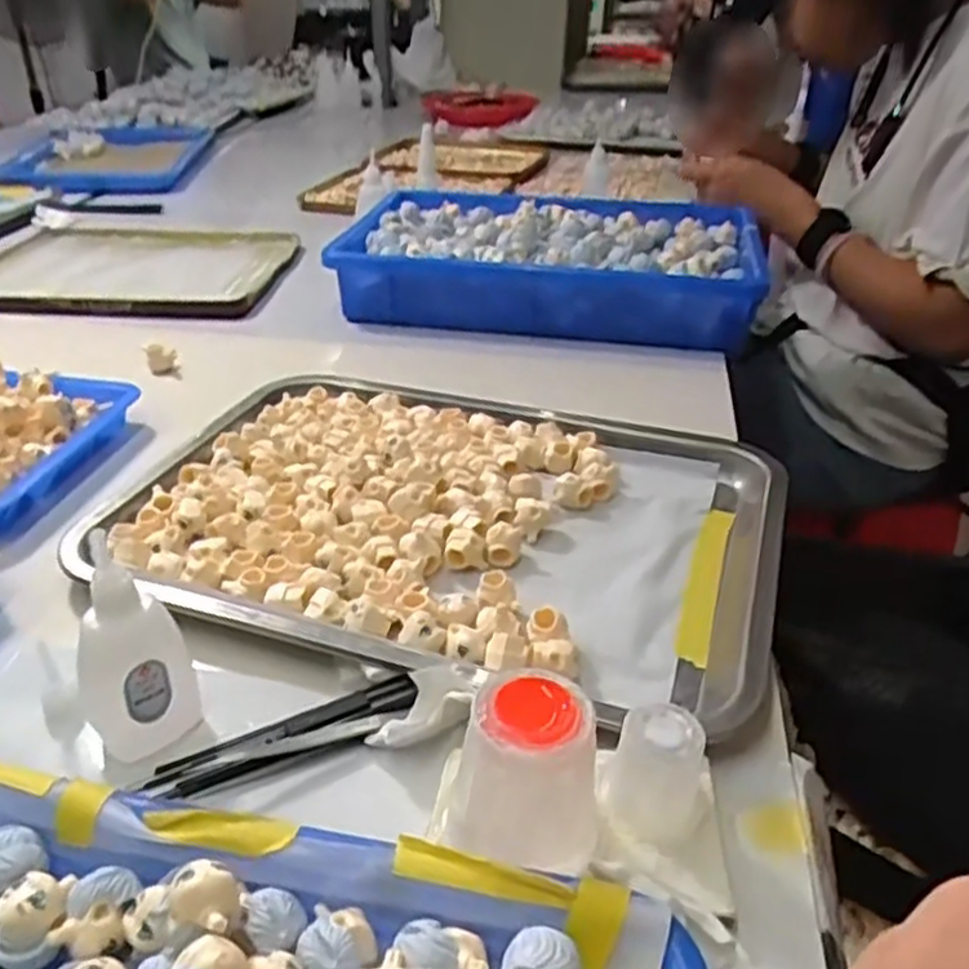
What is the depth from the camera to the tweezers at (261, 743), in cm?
34.5
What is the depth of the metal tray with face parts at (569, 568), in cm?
47.7
